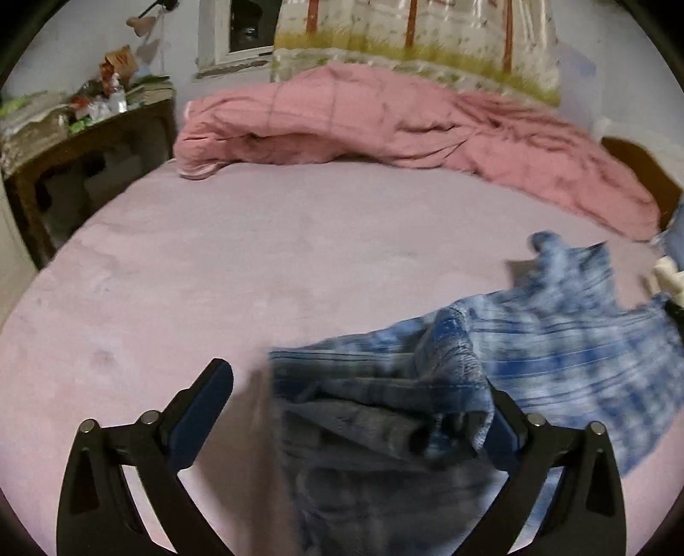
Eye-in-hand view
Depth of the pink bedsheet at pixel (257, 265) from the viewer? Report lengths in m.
0.246 metres.
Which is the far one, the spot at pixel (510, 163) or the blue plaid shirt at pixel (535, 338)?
The spot at pixel (510, 163).
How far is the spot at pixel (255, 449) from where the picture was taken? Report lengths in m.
0.123 metres.
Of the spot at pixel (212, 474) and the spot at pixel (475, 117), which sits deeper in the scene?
The spot at pixel (475, 117).
